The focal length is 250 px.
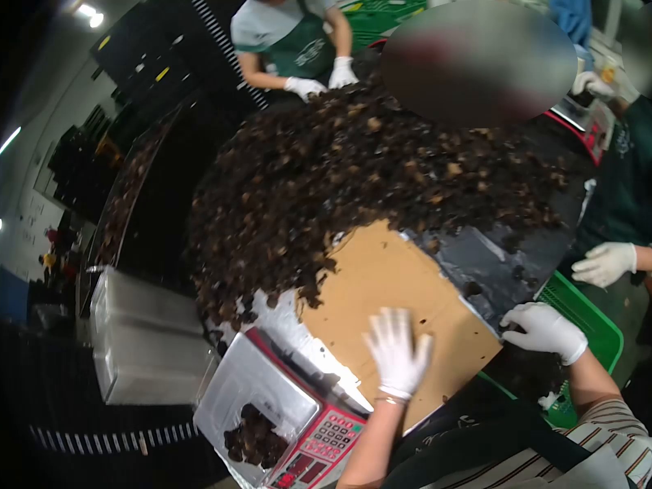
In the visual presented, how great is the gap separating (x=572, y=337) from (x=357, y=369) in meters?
0.381

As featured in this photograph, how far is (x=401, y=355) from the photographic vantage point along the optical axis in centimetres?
35.7

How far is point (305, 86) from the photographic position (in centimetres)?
71.6

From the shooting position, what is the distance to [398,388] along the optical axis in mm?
326

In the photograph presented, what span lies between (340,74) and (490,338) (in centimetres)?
85.7

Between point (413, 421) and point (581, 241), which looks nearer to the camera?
point (413, 421)

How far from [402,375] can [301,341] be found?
232mm

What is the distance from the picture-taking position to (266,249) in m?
0.547

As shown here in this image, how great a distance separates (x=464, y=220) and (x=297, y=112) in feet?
1.592

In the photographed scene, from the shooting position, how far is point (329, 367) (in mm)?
464

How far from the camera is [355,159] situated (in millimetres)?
518

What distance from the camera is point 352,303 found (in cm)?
48.9

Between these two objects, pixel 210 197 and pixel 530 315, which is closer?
pixel 530 315

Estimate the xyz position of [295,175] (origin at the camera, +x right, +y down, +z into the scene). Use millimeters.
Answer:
(-77, -165, 586)

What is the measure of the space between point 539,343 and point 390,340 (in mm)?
240

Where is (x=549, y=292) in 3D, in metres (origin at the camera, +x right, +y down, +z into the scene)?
(0.739, 0.161, 0.581)

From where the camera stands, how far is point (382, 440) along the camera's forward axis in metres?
0.290

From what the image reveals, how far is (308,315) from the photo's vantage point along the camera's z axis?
0.514 meters

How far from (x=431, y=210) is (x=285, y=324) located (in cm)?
39.5

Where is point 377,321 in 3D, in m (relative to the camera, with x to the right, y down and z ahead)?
(0.087, 0.134, 0.418)
